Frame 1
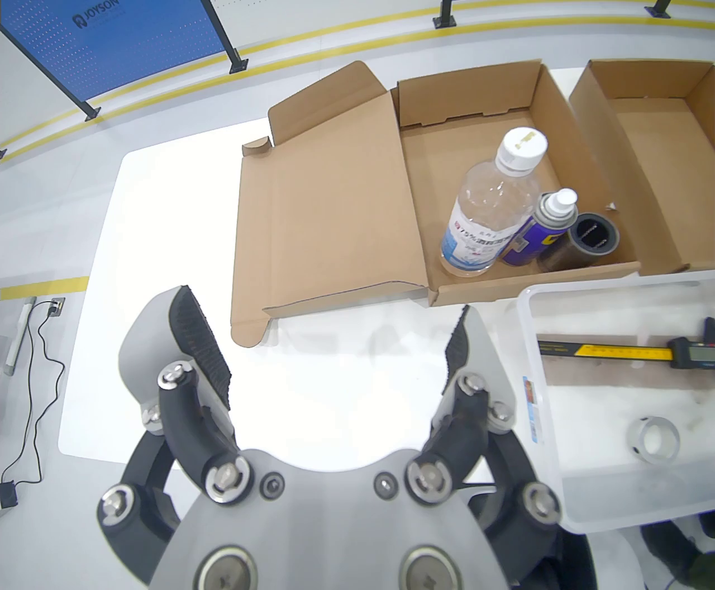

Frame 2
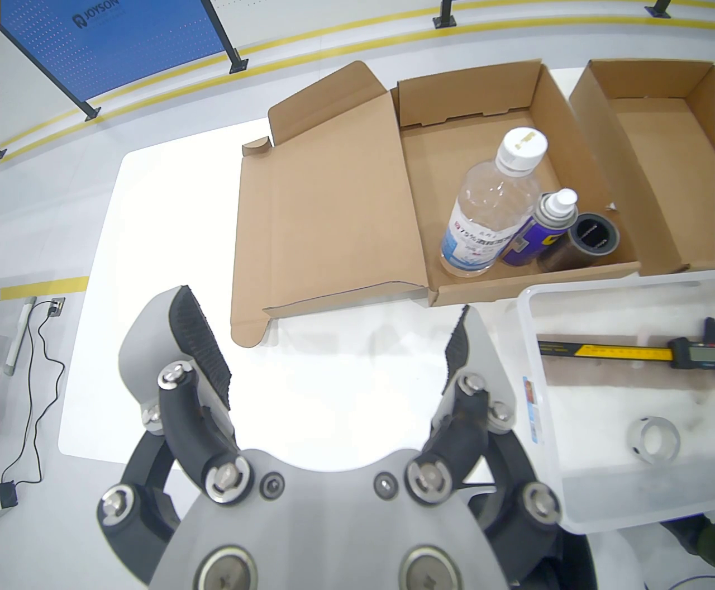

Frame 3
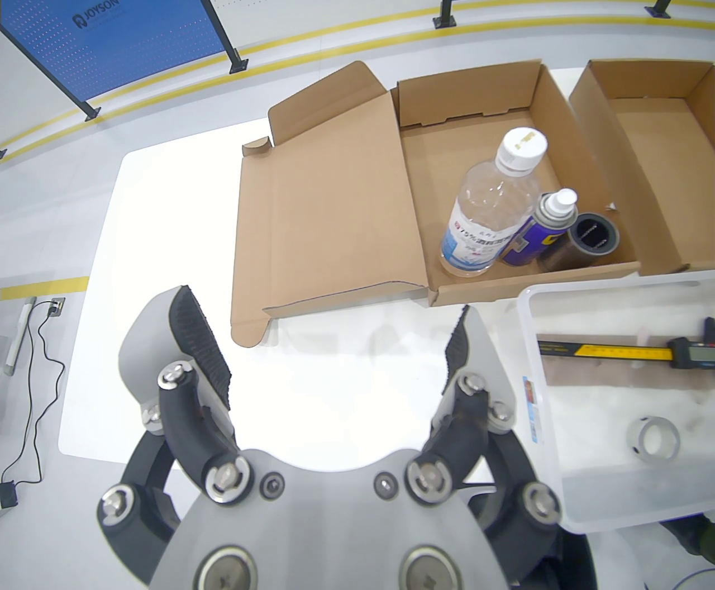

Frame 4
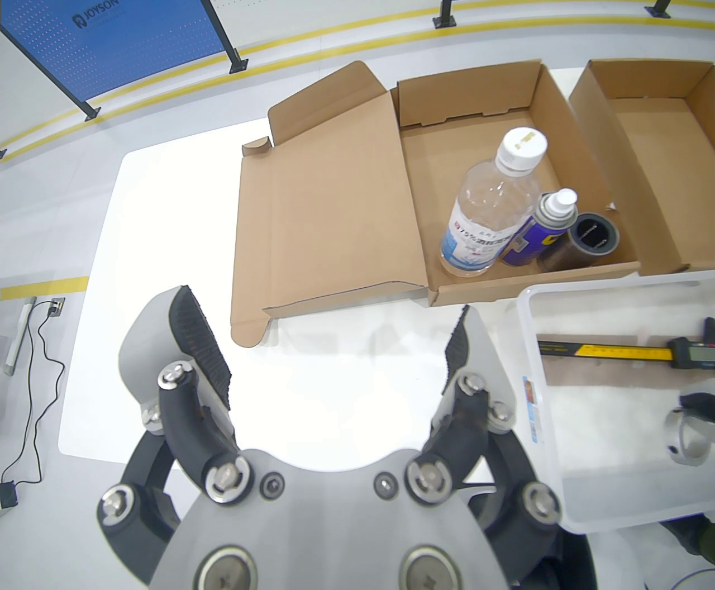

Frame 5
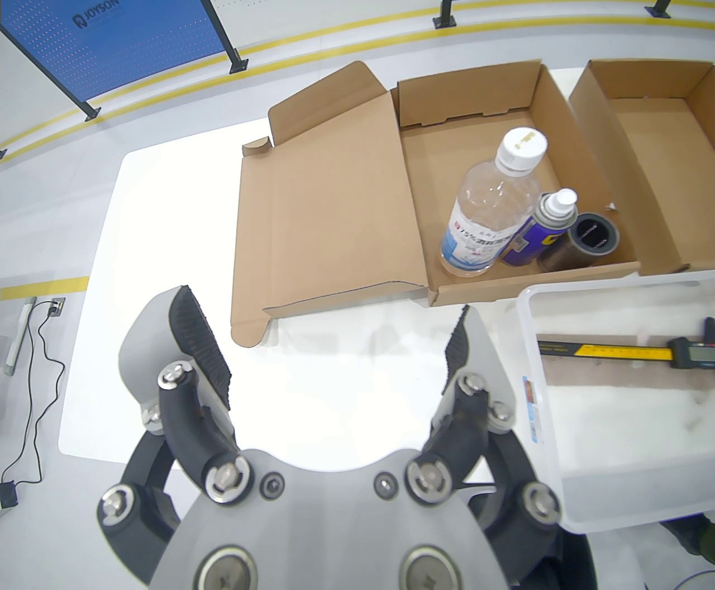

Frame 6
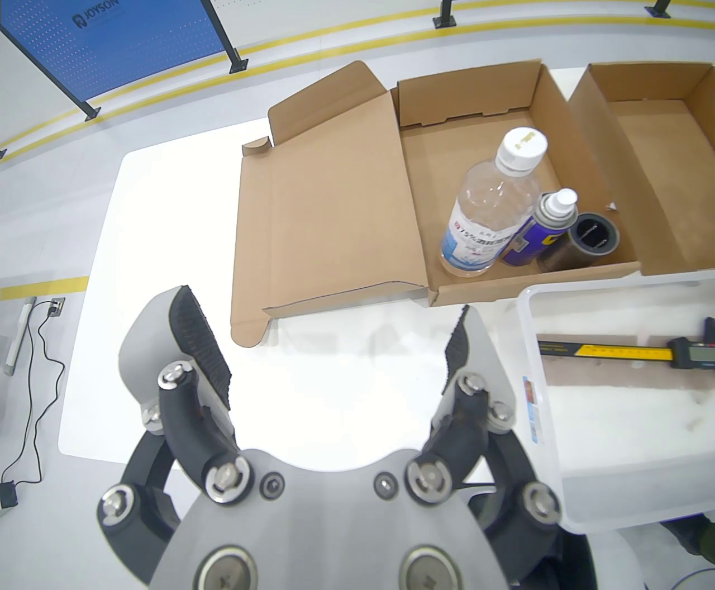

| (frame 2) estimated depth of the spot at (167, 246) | 45.5 centimetres |
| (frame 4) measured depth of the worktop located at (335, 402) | 33.4 centimetres |
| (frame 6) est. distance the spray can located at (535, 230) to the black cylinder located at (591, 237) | 7.3 centimetres |
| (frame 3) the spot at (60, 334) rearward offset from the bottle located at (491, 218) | 113.9 centimetres |
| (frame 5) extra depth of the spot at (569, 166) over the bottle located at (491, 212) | 10.6 centimetres |
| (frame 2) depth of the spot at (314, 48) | 177.8 centimetres |
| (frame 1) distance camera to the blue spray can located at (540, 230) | 26.0 centimetres |
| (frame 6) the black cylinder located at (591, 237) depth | 27.2 centimetres |
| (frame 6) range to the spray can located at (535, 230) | 26.4 centimetres |
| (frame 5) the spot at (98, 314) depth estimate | 44.6 centimetres |
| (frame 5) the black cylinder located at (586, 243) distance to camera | 27.7 centimetres |
